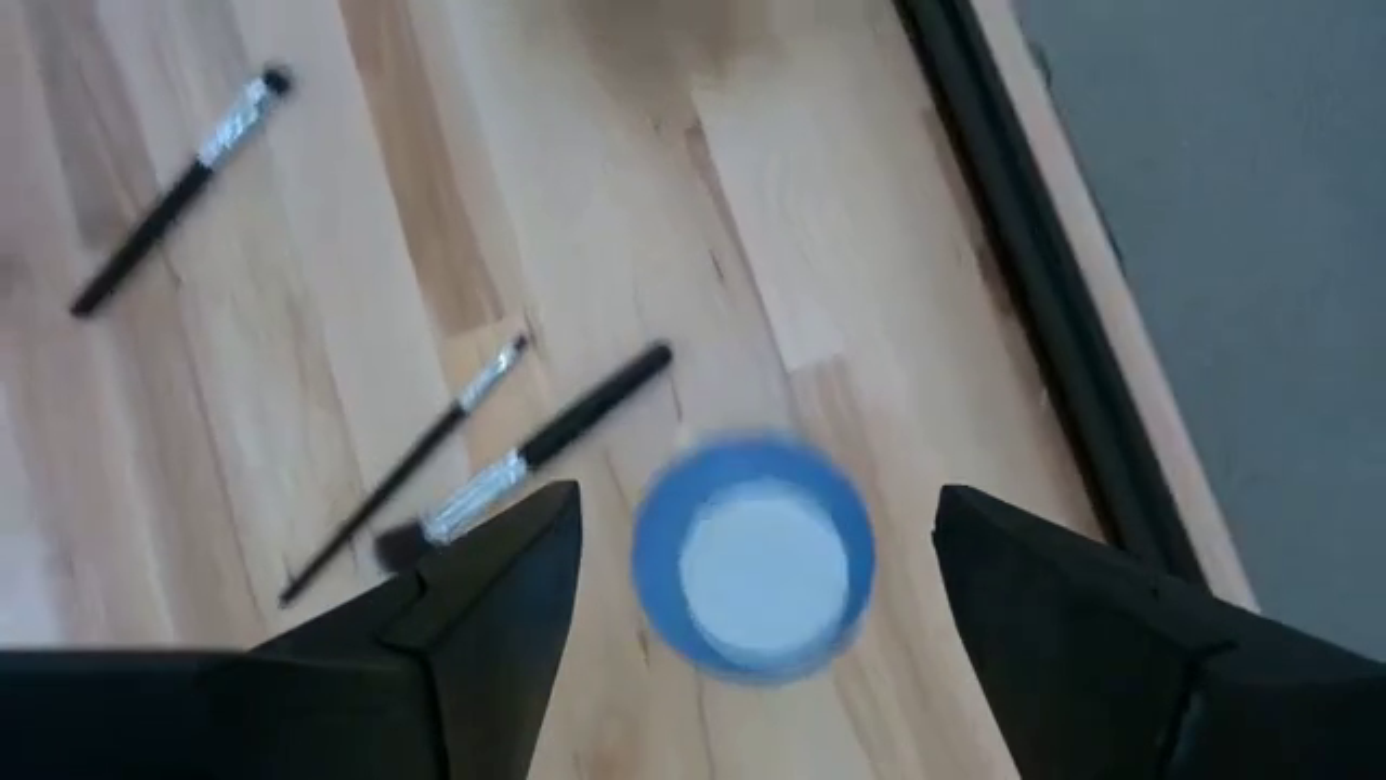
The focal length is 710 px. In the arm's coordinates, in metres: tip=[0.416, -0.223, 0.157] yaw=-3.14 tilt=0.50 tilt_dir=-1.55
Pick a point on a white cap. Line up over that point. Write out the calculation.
White cap: at (754, 568)
Spot straight below the gripper: (759, 512)
Gap right in the picture: about -0.001 m
Gap up in the picture: about -0.009 m
Picture right, in the arm's axes = (cos(yaw), sin(yaw)) = (cos(-3.14), sin(-3.14)) = (-1.000, -0.002)
Picture up, in the arm's axes = (-sin(yaw), cos(yaw)) = (0.002, -1.000)
Move = gap right * picture right + gap up * picture up = -0.001 * (-1.000, -0.002) + (-0.009) * (0.002, -1.000) = (0.001, 0.009) m
New position = tip + move = (0.416, -0.223) + (0.001, 0.009) = (0.417, -0.214) m
Length of the move = sqrt(0.001^2 + 0.009^2) = 0.009 m
Lined up already (within 0.02 m)? 0.009 < 0.02, so yes
